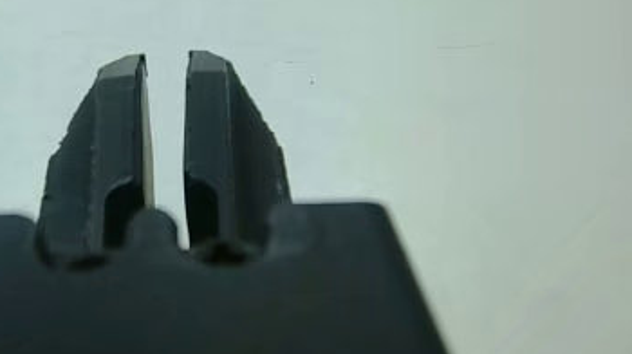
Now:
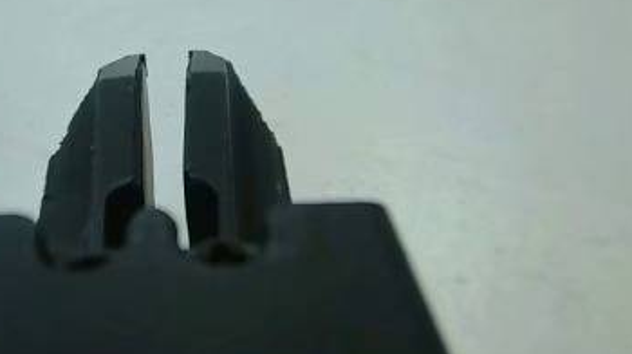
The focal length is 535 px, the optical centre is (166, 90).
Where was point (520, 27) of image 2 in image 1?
[333, 197]
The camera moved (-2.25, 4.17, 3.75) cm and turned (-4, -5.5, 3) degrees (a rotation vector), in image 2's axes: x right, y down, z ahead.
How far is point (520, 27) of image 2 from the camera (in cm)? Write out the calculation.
In image 1: (333, 197)
Lens distortion: small
Corrected for the turn = (333, 197) rotated by (4, 5.5, -3) degrees = (394, 151)
Shift in x = 394 − 520 = -126 px
Pixels from centre = 394 − 166 = 228 px
Depth = (focal length × move right − pixels from centre × move ahead) ÷ shift = (535 × (-2.25) − 228 × 3.75) ÷ (-126) = (-1203.75 − 855) ÷ (-126) = -2058.75 ÷ (-126) = 16.3 cm
